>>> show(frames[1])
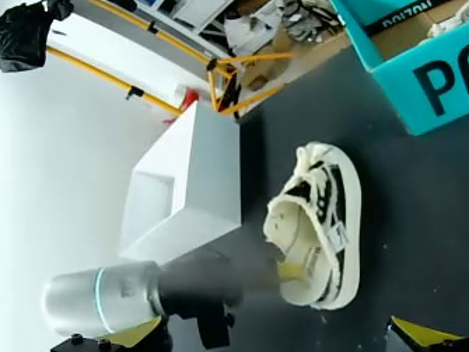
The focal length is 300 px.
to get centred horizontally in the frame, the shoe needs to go left.
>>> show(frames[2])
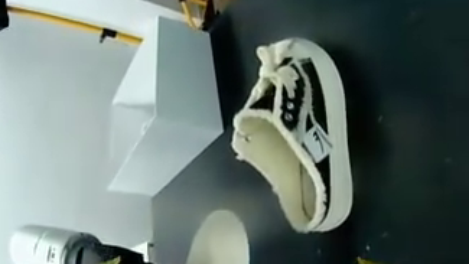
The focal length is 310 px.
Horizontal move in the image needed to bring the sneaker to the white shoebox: left.
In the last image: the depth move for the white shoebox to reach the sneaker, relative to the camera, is closer
